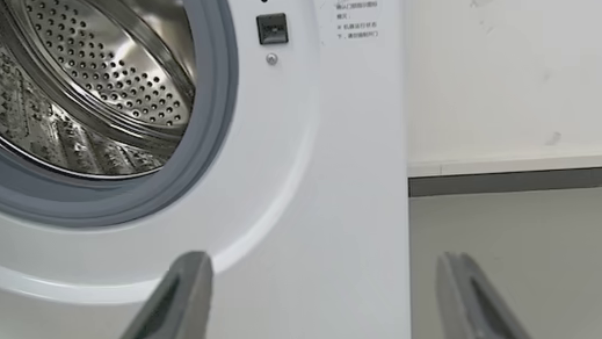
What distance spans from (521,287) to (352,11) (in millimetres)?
613

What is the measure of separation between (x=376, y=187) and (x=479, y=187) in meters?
0.70

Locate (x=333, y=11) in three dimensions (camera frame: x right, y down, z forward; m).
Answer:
(0.022, -0.110, 0.422)

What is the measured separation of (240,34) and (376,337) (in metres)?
0.31

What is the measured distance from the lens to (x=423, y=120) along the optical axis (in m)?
1.08

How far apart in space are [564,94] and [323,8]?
75.4 centimetres

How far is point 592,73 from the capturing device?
3.303 ft

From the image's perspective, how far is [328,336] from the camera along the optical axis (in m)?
0.57

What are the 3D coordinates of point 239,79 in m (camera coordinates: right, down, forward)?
(-0.051, -0.071, 0.477)

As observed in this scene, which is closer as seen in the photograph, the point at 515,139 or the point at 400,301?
the point at 400,301

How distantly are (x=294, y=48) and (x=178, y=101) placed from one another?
482mm

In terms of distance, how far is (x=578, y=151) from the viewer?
1.07m

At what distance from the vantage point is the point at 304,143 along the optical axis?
48.3 centimetres

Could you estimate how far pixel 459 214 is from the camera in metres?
1.07

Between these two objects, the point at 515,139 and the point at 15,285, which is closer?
the point at 15,285

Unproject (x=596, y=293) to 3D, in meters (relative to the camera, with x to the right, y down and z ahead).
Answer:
(0.440, 0.184, 0.835)

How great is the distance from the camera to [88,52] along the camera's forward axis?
34.50 inches

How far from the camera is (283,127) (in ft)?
1.59

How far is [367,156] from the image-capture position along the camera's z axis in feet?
1.54

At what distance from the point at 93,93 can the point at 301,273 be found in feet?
1.78
